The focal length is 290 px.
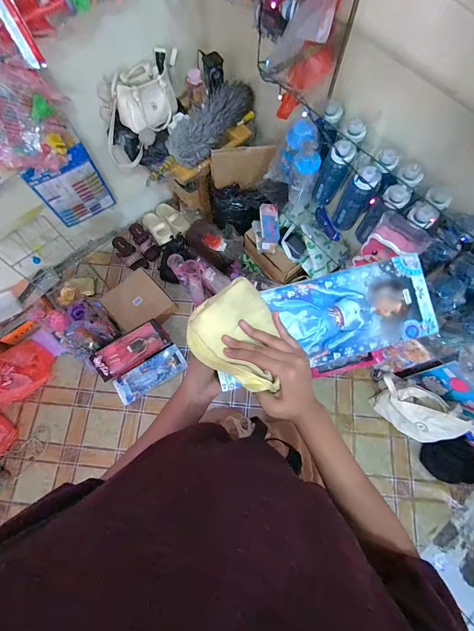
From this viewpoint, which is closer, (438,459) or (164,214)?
(438,459)

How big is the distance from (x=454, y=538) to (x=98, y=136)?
219.9 cm

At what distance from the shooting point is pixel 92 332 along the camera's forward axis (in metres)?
1.27

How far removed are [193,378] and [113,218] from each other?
1.44 m

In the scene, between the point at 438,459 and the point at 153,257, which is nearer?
the point at 438,459

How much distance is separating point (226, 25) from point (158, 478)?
1429mm

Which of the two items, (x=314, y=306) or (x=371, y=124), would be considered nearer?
(x=314, y=306)

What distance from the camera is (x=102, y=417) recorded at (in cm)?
135.2

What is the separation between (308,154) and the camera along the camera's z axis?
0.82 meters

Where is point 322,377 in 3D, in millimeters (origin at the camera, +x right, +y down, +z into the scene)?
(386, 282, 1340)

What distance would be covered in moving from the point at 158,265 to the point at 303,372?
4.349ft

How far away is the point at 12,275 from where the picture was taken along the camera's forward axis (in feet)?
4.48

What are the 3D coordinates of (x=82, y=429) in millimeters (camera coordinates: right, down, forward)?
(-705, 521, 1350)

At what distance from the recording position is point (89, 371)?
1.39 metres

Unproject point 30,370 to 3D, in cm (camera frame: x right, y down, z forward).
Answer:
(-101.9, 27.0, 145.7)

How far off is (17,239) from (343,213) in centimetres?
126.3

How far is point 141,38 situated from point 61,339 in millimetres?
1216

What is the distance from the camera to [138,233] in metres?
1.63

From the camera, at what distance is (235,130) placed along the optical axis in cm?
116.0

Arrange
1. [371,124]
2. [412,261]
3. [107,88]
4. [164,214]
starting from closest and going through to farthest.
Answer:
[412,261] → [371,124] → [107,88] → [164,214]

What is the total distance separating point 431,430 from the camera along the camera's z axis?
3.730 feet

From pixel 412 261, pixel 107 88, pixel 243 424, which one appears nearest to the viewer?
pixel 412 261

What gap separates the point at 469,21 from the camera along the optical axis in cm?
60.4
